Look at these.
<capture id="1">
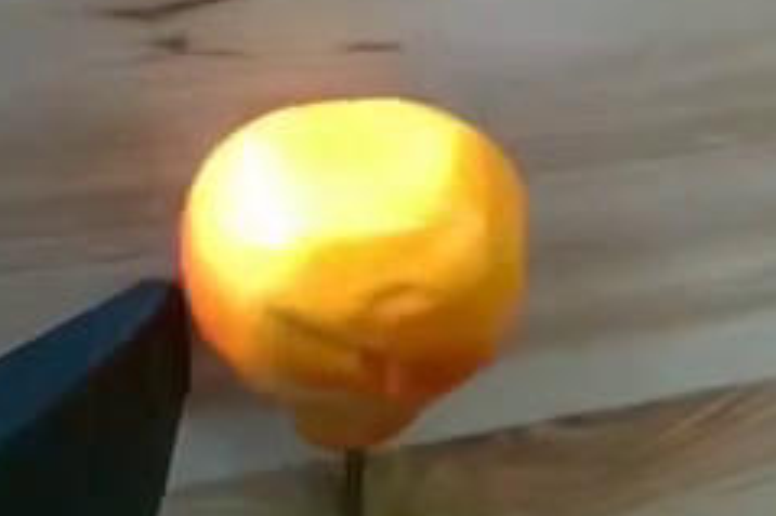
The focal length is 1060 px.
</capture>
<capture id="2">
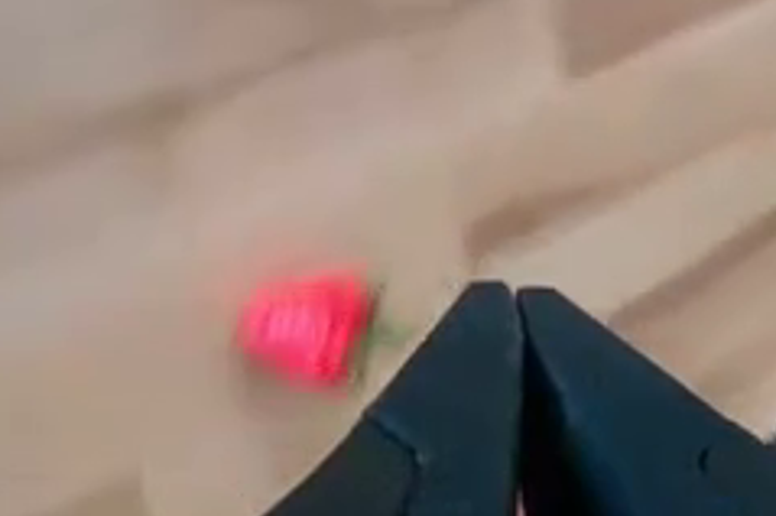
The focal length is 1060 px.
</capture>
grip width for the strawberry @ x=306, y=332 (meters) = 0.033
